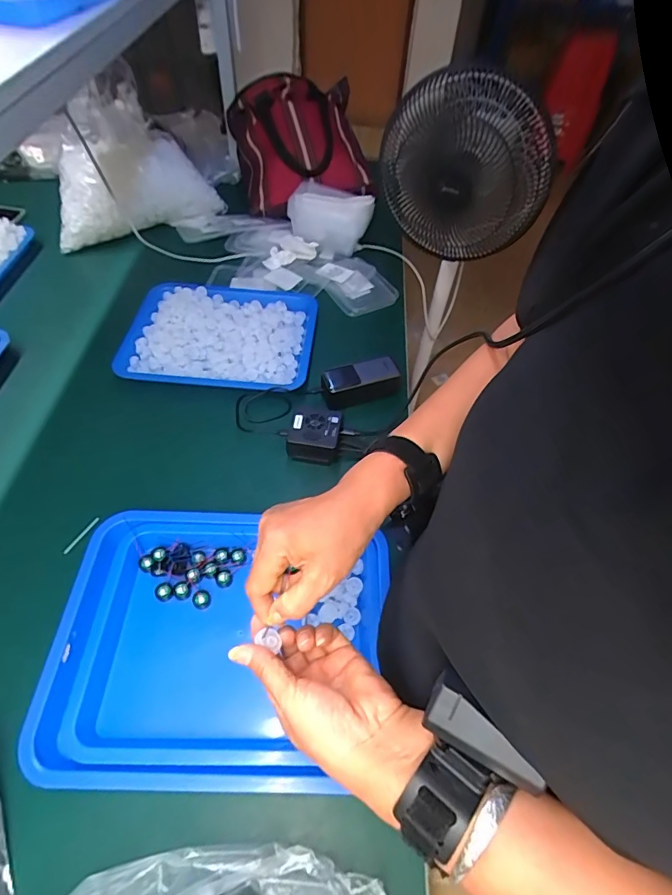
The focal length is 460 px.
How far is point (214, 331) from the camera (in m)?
0.81
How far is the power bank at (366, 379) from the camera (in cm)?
78.0
